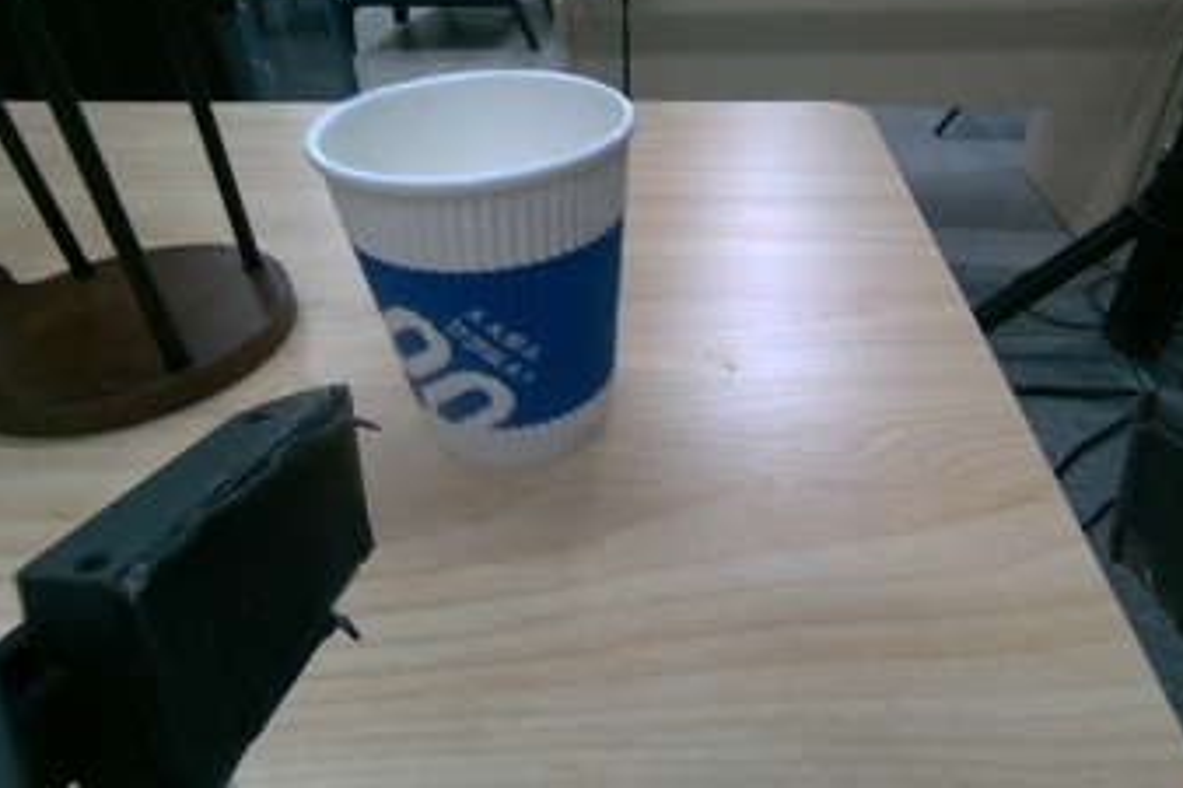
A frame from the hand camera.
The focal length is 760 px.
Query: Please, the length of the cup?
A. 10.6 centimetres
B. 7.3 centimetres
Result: A
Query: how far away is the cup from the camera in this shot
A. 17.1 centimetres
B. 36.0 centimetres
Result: A
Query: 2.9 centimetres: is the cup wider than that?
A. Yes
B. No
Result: A
